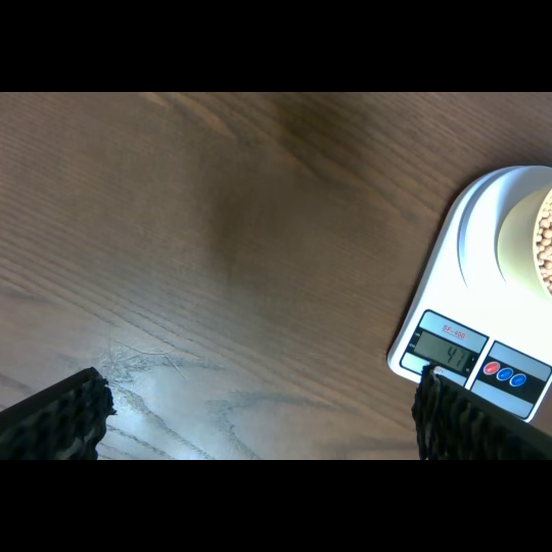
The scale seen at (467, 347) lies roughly 262 millimetres from the fingertips.
